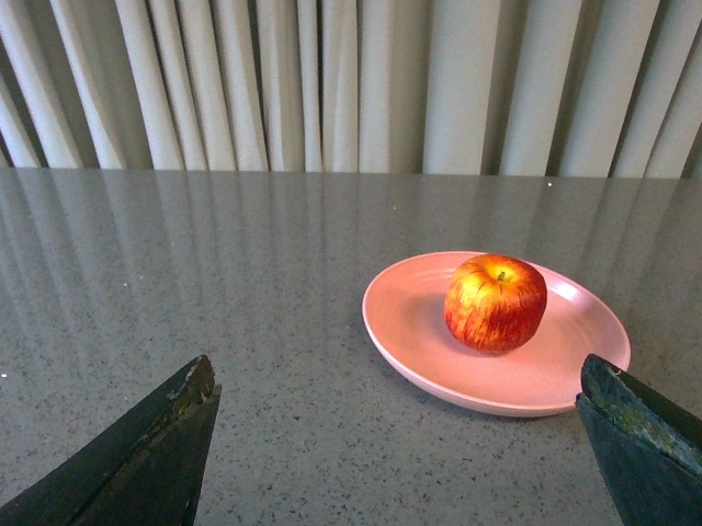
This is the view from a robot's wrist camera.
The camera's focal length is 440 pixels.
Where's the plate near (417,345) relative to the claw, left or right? right
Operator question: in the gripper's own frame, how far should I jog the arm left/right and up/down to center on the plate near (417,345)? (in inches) right: 1.7; down: 5.9
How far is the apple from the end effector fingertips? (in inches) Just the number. 8.2
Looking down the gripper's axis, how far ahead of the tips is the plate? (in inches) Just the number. 7.3
